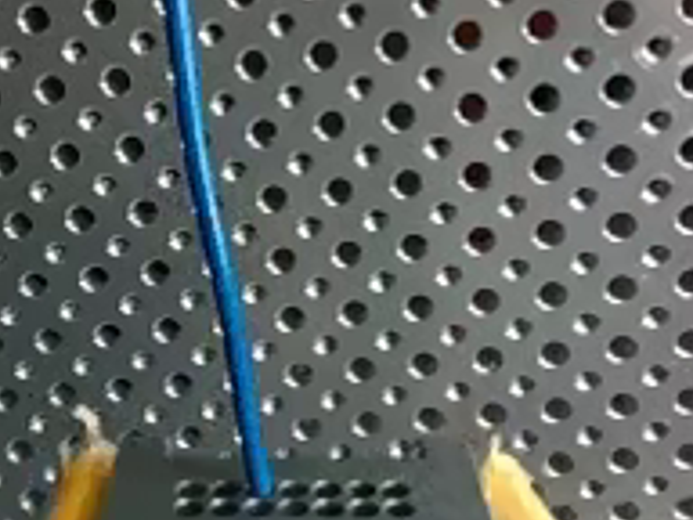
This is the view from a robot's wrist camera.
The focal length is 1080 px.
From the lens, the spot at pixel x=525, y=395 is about 13.7 in away.
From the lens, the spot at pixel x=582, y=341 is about 13.4 in away.
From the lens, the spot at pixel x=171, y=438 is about 14.2 in away.
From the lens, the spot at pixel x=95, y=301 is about 13.5 in away.
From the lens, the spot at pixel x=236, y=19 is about 12.1 in away.
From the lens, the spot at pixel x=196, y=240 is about 13.1 in away.
